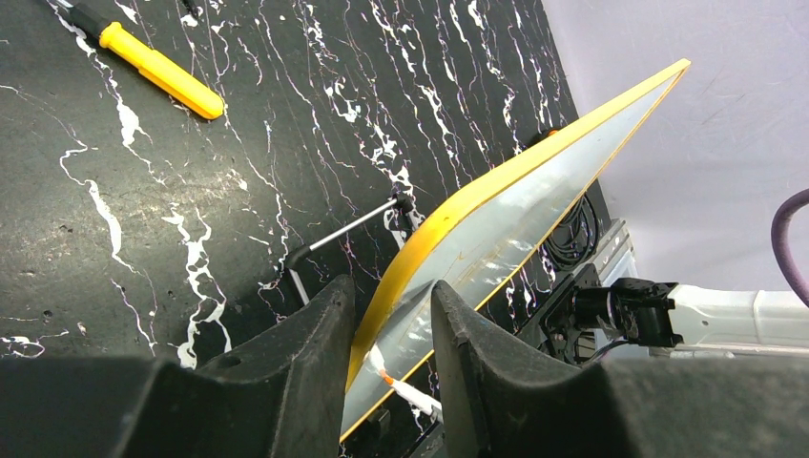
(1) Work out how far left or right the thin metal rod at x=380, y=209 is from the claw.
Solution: 1.5 cm left.
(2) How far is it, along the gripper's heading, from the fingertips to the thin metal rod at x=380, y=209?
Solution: 19.9 cm.
